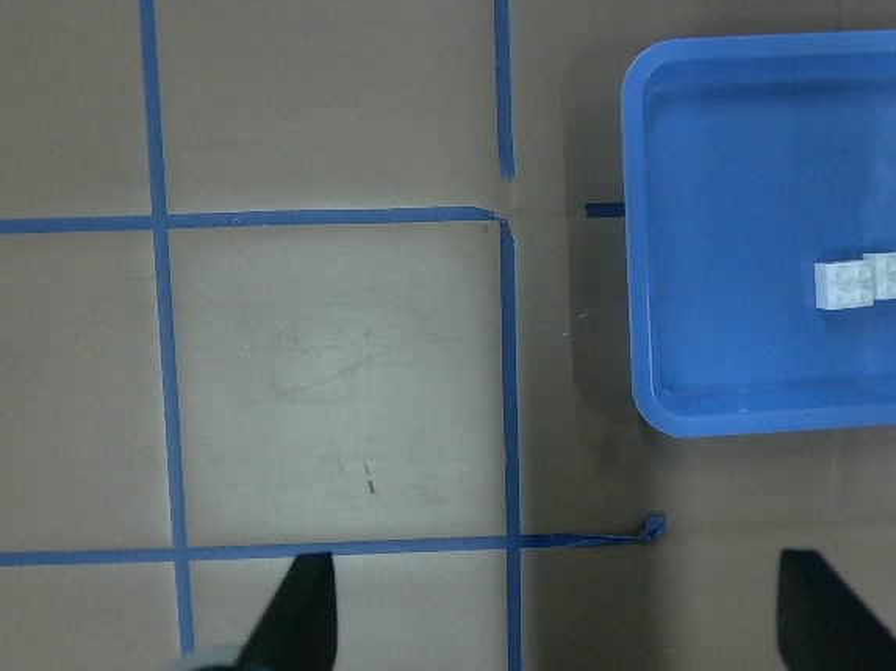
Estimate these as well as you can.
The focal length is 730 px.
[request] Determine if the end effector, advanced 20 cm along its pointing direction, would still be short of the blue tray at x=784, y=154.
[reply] Yes
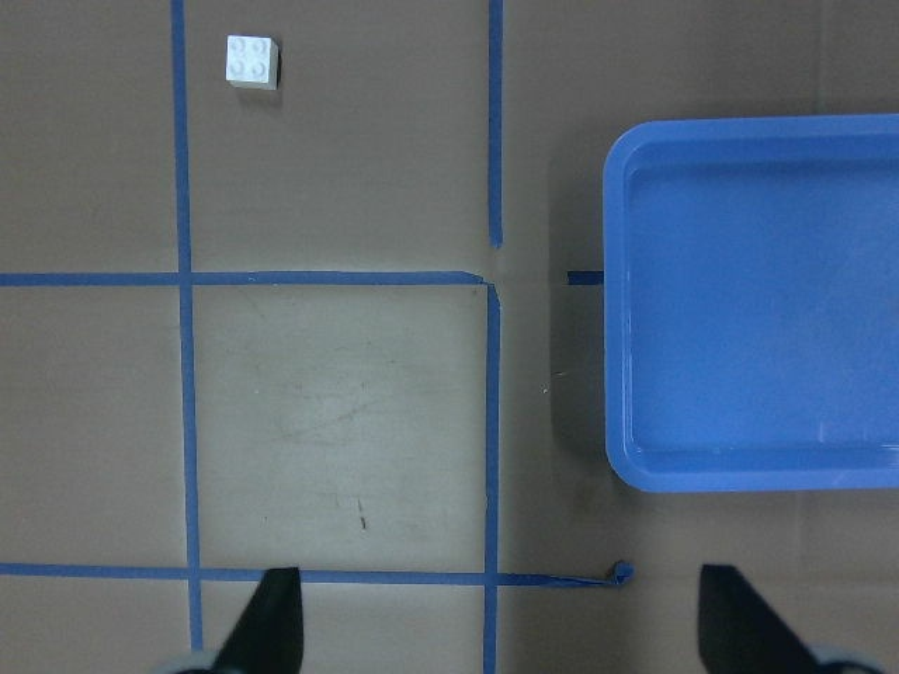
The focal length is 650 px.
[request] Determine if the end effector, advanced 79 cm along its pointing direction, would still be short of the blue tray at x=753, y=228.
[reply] No
